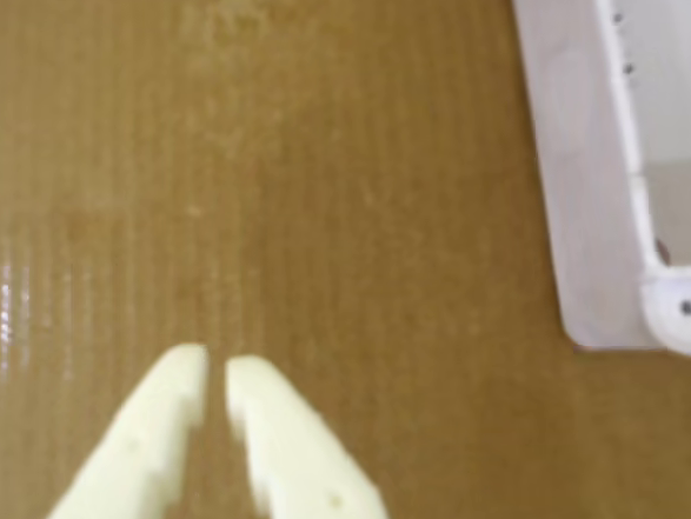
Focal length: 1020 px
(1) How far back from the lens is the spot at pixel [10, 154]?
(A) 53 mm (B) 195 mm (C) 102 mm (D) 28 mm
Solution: B
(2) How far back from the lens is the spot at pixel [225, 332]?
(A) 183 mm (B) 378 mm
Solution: A
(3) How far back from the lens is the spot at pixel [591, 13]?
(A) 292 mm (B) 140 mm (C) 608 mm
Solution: B
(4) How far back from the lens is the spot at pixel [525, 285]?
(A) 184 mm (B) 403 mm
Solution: A
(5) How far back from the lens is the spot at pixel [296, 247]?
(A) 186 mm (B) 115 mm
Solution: A
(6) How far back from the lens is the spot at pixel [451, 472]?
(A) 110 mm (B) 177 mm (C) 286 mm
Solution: B
